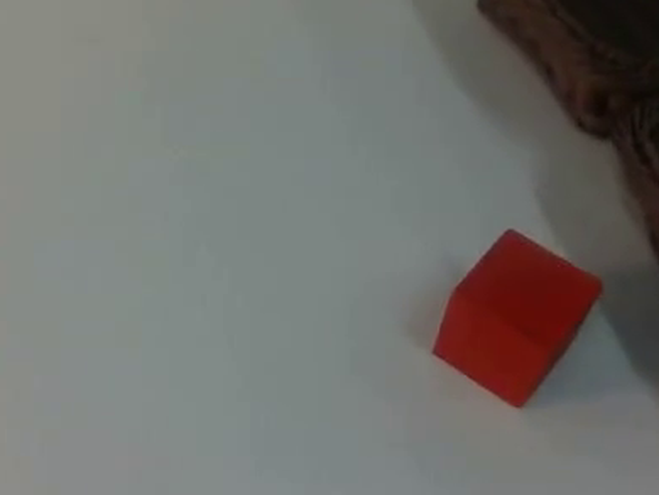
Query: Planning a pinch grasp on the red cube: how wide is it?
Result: Approx. 52 millimetres
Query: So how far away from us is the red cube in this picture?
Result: Approx. 440 millimetres
